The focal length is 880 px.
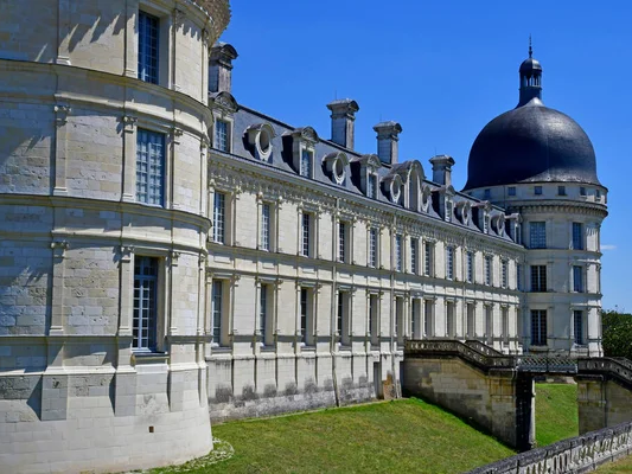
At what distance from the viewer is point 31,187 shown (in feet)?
56.7

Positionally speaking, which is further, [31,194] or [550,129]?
[550,129]

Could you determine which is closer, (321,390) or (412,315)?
(321,390)

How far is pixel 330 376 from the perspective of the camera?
33.9m

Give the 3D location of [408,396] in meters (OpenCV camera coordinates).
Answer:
(4.12, 7.10, 39.19)

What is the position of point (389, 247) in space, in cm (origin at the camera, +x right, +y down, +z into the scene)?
(331, 45, 3963)

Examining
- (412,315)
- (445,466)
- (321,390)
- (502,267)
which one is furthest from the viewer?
(502,267)

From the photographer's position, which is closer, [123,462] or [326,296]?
[123,462]

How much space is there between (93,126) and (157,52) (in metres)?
2.65

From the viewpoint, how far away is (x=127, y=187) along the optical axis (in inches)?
723

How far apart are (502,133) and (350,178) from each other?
24632mm

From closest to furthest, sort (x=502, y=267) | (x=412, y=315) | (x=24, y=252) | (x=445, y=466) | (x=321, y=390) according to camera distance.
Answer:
(x=24, y=252) → (x=445, y=466) → (x=321, y=390) → (x=412, y=315) → (x=502, y=267)

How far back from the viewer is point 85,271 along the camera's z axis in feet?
57.9

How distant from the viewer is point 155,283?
19.2 metres

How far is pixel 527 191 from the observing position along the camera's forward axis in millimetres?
57181

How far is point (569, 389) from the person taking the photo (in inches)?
1955

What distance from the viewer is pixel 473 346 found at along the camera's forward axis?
135 ft

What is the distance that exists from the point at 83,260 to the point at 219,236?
10664 mm

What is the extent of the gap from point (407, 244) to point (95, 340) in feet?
83.0

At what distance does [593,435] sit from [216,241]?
13854 millimetres

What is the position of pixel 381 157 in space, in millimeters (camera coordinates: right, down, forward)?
(3292, -4039, 44414)

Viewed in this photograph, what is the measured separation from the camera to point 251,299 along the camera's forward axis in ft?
96.5

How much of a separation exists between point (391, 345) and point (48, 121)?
24.3m
